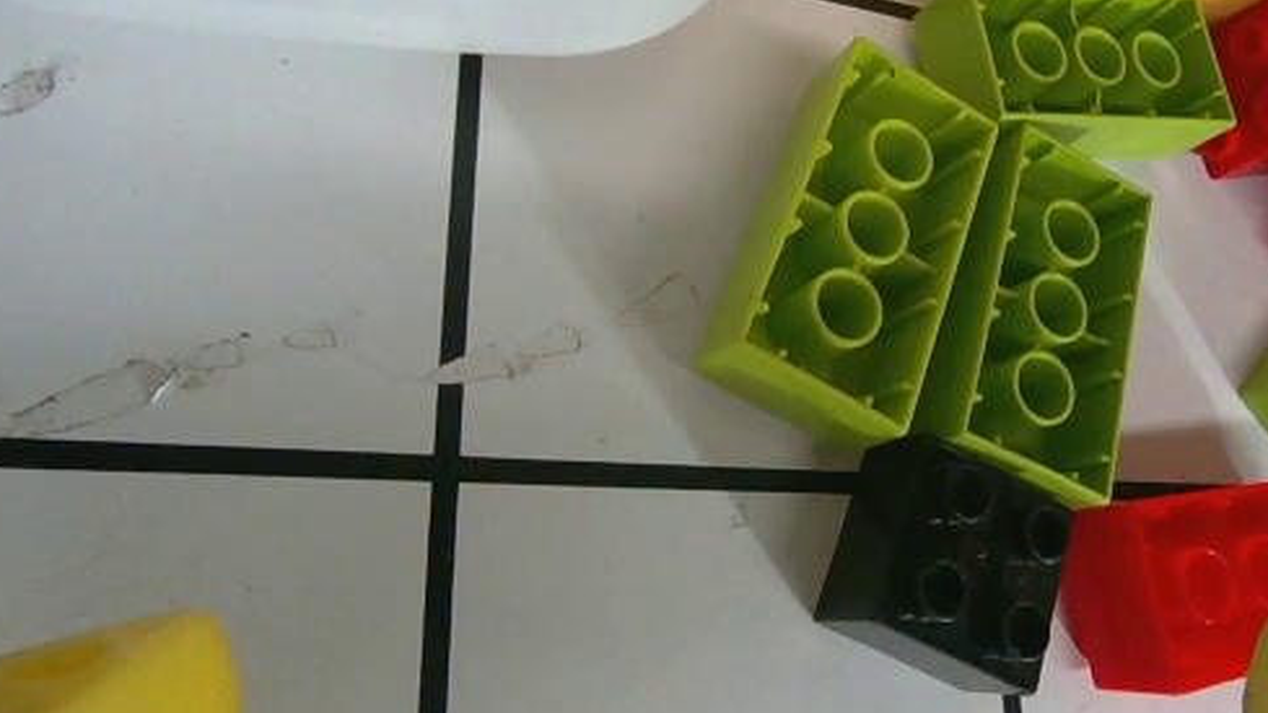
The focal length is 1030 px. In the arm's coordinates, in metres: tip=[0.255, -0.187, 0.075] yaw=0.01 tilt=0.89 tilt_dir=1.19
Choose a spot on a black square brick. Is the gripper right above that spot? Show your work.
Black square brick: pixel (947, 566)
Where the gripper would land: (542, 661)
Gap right in the picture: about 0.056 m
Gap up in the picture: about 0.013 m
Picture right, in the arm's axes = (cos(yaw), sin(yaw)) = (cos(0.01), sin(0.01)) = (1.000, 0.010)
Picture up, in the arm's axes = (-sin(yaw), cos(yaw)) = (-0.010, 1.000)
Move = gap right * picture right + gap up * picture up = 0.056 * (1.000, 0.010) + 0.013 * (-0.010, 1.000) = (0.056, 0.014) m
New position = tip + move = (0.255, -0.187) + (0.056, 0.014) = (0.311, -0.173) m
Distance to move = sqrt(0.056^2 + 0.014^2) = 0.058 m
Lined up (within 0.02 m)? 0.058 >= 0.02, so no
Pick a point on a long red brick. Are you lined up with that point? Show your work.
Long red brick: pixel (1209, 571)
Where the gripper would land: (542, 661)
Gap right in the picture: about 0.113 m
Gap up in the picture: about 0.015 m
Picture right, in the arm's axes = (cos(yaw), sin(yaw)) = (cos(0.01), sin(0.01)) = (1.000, 0.010)
Picture up, in the arm's axes = (-sin(yaw), cos(yaw)) = (-0.010, 1.000)
Move = gap right * picture right + gap up * picture up = 0.113 * (1.000, 0.010) + 0.015 * (-0.010, 1.000) = (0.113, 0.016) m
New position = tip + move = (0.255, -0.187) + (0.113, 0.016) = (0.368, -0.171) m
Distance to move = sqrt(0.113^2 + 0.016^2) = 0.114 m
Lined up (within 0.02 m)? 0.114 >= 0.02, so no
